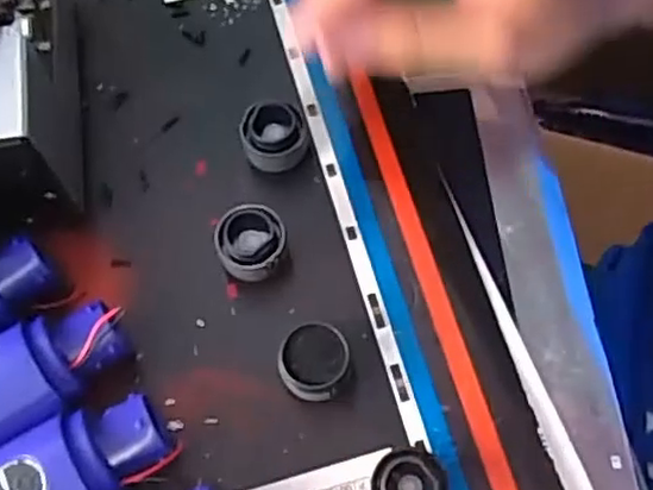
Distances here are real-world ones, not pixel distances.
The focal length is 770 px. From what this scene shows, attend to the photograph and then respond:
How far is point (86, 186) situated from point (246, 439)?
0.445 ft

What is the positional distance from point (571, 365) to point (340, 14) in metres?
0.17

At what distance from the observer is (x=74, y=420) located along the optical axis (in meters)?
0.29

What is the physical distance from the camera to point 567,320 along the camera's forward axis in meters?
0.33

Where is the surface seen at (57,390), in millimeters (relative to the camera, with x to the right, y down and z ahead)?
(-102, 55, 290)

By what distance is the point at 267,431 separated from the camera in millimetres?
317

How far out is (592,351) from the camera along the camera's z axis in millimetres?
325

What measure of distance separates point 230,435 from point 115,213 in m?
0.11

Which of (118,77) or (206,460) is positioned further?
(118,77)

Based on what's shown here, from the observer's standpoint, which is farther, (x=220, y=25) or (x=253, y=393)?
(x=220, y=25)

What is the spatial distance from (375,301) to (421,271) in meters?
0.03

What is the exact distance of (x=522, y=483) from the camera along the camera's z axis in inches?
12.06

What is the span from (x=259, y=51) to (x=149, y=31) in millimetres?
56

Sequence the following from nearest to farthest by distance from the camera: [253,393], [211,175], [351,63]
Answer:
[351,63]
[253,393]
[211,175]

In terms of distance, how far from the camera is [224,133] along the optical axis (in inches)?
14.35

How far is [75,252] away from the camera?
0.34 m

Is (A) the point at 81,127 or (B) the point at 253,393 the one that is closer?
(B) the point at 253,393

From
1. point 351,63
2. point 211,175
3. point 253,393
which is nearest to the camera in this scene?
point 351,63

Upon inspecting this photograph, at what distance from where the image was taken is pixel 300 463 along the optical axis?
1.020ft

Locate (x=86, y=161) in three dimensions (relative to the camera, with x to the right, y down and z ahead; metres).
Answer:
(-0.111, -0.039, 0.356)

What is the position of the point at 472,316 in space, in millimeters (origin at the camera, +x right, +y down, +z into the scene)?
(64, 31, 332)

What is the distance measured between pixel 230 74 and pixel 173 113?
34 mm

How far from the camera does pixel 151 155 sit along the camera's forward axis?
358 millimetres
